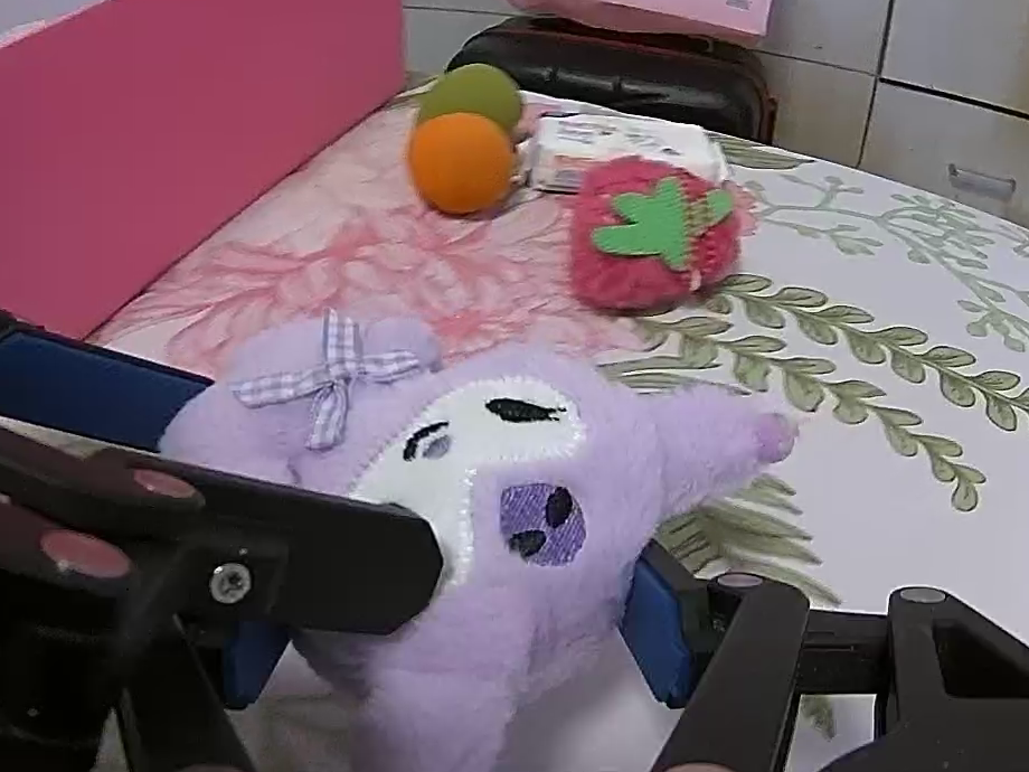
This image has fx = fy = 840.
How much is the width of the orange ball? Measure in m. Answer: 0.042 m wide.
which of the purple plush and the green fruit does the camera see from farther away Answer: The green fruit sits farther back.
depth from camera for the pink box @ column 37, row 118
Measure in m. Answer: Roughly 0.227 m from the viewpoint.
